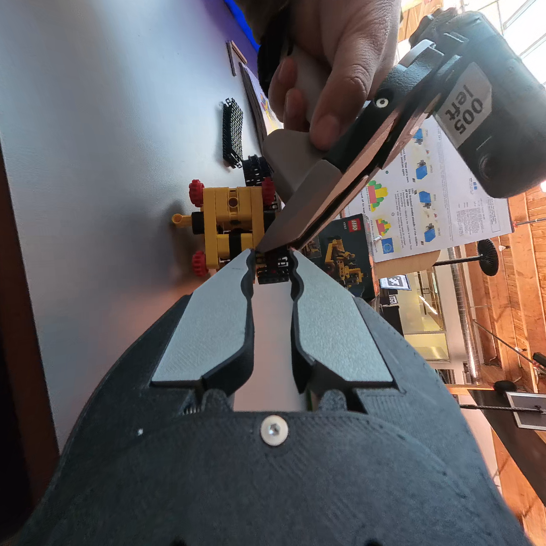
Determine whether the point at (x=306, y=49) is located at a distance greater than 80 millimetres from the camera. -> Yes.
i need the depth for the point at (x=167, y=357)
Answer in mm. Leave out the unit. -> 70
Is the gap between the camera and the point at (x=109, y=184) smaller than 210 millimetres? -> Yes.
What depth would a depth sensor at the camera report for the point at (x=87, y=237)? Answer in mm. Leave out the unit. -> 114
